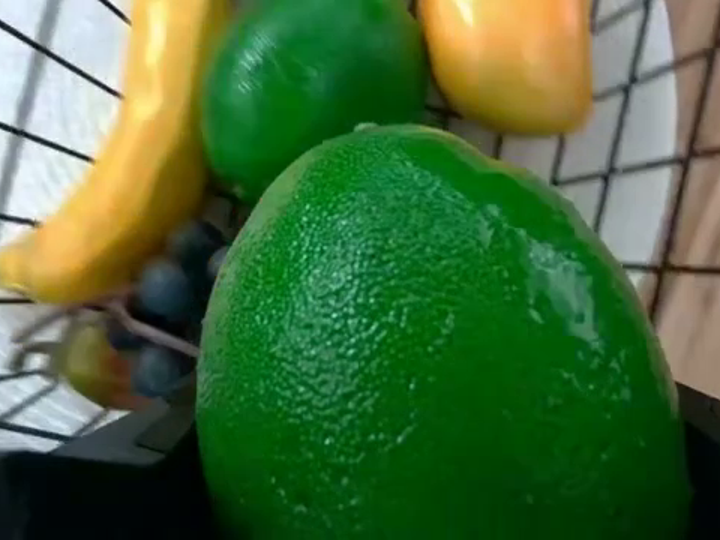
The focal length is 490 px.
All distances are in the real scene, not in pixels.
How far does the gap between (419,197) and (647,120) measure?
0.203 metres

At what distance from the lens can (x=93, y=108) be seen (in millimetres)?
204

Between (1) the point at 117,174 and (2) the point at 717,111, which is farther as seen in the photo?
(2) the point at 717,111

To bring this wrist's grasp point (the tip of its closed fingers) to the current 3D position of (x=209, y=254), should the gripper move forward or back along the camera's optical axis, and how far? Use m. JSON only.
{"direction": "forward", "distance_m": 0.042}

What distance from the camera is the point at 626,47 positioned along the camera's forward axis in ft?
0.691

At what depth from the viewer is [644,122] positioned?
211 mm

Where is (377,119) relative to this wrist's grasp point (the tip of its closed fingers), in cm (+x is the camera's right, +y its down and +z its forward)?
(-1.1, -6.5, 3.7)

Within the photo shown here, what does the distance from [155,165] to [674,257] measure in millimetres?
216

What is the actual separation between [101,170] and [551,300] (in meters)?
0.149

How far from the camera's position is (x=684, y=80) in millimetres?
213

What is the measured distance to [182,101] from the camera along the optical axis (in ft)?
0.504

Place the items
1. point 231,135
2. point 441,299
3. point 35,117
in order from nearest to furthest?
point 441,299, point 231,135, point 35,117

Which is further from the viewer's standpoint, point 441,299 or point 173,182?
point 173,182

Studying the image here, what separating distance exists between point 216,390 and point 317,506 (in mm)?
20

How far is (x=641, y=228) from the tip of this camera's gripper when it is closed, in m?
0.156

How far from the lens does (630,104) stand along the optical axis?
210mm

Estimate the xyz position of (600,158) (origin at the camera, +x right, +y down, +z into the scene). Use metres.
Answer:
(0.107, -0.050, 0.210)

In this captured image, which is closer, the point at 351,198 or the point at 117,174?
the point at 351,198

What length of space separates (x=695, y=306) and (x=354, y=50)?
190mm

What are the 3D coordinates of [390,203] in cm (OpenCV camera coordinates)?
(0.4, -0.8, 6.0)

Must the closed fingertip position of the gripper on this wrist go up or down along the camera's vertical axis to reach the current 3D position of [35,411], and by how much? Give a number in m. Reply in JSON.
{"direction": "down", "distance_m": 0.036}

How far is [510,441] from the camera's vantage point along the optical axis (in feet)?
0.173

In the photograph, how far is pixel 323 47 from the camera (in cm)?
13.6

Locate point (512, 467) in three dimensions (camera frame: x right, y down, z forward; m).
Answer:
(0.017, 0.022, 0.052)

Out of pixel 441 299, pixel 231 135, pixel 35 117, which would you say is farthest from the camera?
pixel 35 117

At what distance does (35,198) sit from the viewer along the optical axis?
0.202 m
